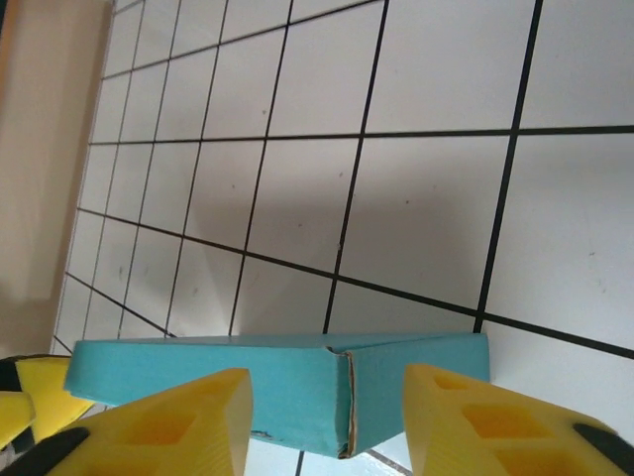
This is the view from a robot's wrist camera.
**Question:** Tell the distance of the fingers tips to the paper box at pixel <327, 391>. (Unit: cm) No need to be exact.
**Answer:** About 3 centimeters.

